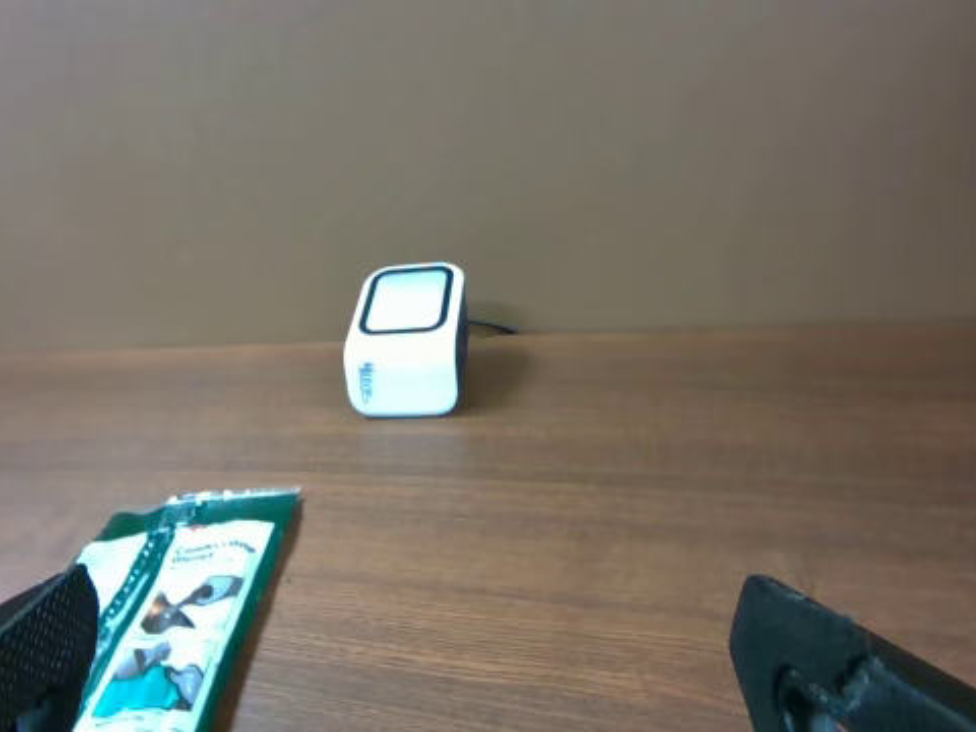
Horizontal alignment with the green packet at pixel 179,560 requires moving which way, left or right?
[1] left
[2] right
1
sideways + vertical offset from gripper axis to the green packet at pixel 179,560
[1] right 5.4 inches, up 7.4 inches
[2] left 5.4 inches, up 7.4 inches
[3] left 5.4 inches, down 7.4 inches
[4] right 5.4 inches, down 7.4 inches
3
